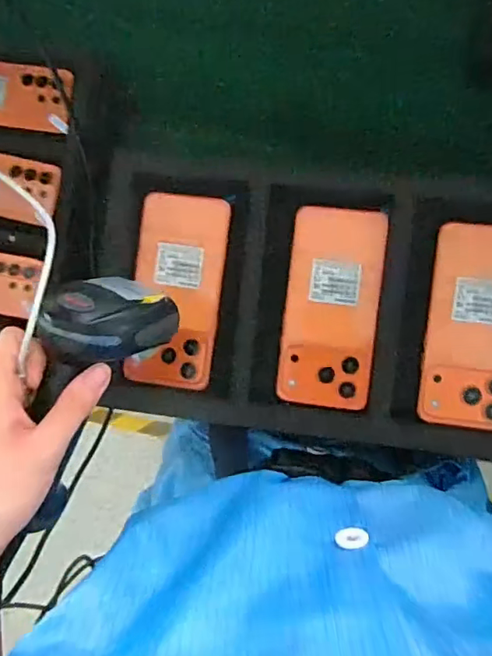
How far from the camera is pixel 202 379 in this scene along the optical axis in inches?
17.69

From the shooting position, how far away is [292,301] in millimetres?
441

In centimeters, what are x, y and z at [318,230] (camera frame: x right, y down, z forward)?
(6.0, -8.1, 43.5)

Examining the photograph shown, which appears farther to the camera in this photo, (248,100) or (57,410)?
(248,100)

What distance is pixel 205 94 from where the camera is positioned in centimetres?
70.9

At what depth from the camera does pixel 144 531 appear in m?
0.339

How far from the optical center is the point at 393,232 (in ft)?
1.399

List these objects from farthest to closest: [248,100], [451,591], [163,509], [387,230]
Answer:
[248,100] → [387,230] → [163,509] → [451,591]

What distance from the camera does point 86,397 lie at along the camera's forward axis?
1.033 ft

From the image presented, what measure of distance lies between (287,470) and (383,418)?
0.089m

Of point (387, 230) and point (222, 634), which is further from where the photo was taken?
point (387, 230)

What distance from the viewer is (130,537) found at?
0.332m

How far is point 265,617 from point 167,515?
11.2 centimetres

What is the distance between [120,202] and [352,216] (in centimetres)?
19.4

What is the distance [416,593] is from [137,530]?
0.171 metres

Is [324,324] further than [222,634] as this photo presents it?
Yes

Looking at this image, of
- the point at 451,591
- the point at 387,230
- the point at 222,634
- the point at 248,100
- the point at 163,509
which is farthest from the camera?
the point at 248,100

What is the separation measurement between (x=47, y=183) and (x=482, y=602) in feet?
2.024

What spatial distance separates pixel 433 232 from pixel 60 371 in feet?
0.982

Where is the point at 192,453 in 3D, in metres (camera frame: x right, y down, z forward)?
(-0.053, 0.125, 0.522)

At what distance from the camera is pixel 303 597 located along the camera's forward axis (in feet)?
0.904

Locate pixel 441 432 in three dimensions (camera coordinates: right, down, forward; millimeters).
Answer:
(158, 84, 426)

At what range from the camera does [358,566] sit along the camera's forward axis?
296 millimetres
